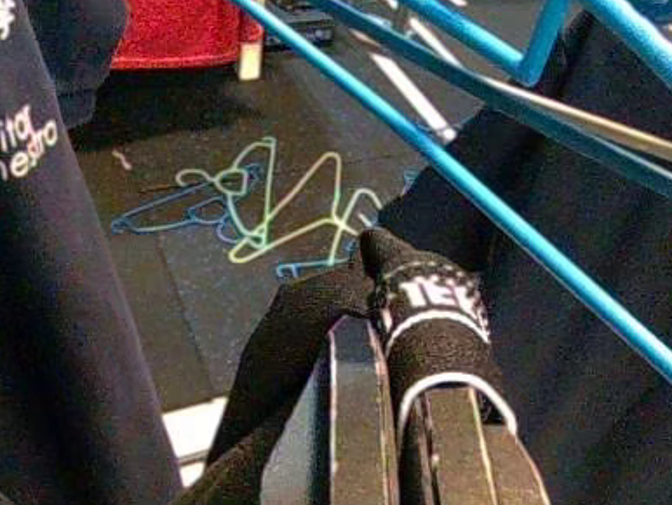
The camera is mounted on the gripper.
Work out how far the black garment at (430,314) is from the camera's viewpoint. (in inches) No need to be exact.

About 4 in

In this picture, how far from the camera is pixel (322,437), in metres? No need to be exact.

About 0.08 m

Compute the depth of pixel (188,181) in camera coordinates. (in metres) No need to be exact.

About 1.36 m

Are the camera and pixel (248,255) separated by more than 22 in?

Yes

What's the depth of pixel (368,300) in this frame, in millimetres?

About 107 mm

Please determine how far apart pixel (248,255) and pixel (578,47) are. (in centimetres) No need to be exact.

About 90 cm

